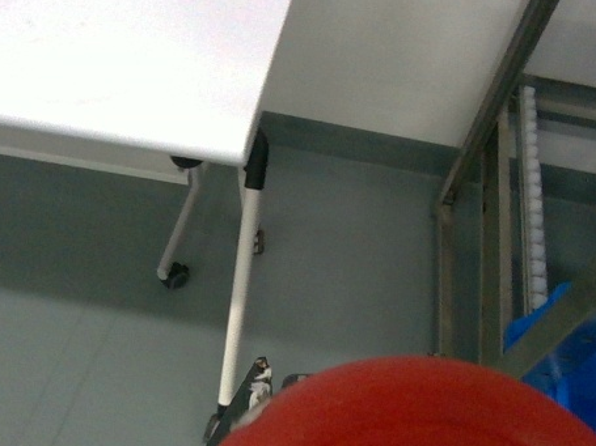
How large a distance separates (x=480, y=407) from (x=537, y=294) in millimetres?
966

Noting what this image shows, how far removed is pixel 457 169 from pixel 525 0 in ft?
1.267

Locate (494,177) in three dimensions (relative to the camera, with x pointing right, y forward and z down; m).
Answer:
(0.404, 1.085, -0.093)

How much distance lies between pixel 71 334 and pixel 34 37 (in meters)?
0.761

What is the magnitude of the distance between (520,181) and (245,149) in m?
0.786

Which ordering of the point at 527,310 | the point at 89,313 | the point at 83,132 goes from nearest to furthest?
the point at 83,132 < the point at 527,310 < the point at 89,313

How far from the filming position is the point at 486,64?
1234 mm

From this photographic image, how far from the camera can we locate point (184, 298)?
1.200 meters

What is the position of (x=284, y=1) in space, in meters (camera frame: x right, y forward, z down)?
(-0.014, 0.611, -0.249)

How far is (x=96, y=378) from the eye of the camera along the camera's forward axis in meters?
1.067

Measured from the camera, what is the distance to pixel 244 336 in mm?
1154

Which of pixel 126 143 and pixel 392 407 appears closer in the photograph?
pixel 392 407

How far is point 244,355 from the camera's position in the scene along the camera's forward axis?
1125 mm

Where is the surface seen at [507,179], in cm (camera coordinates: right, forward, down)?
(41.6, 104.7, -8.5)

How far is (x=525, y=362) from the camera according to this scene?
0.686m

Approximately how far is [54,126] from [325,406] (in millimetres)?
453

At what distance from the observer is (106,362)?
1089mm

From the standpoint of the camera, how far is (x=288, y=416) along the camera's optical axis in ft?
0.253

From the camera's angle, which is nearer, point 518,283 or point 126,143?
point 126,143

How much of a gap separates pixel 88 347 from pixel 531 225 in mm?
939

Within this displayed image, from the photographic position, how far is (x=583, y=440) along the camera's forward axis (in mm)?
75

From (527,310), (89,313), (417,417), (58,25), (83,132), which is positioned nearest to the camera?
(417,417)

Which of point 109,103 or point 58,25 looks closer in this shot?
point 109,103
